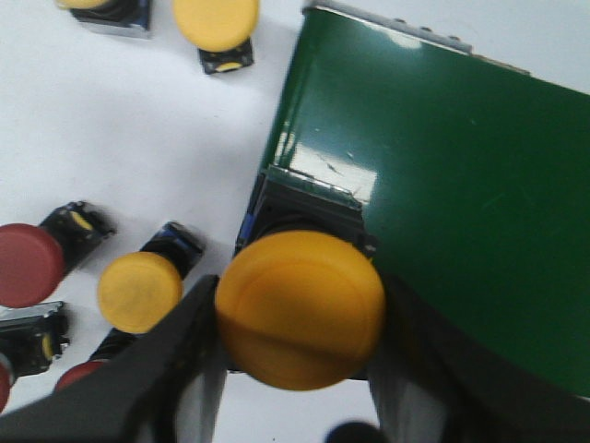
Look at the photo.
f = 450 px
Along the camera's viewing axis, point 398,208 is 8.6 inches out.
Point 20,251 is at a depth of 7.8 inches.
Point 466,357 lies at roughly 3.1 inches from the camera.
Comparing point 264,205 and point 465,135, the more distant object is point 465,135.
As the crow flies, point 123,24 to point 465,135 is 7.2 inches.
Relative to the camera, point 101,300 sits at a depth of 8.1 inches.
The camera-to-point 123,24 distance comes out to 9.4 inches.
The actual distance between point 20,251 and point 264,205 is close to 5.0 inches.
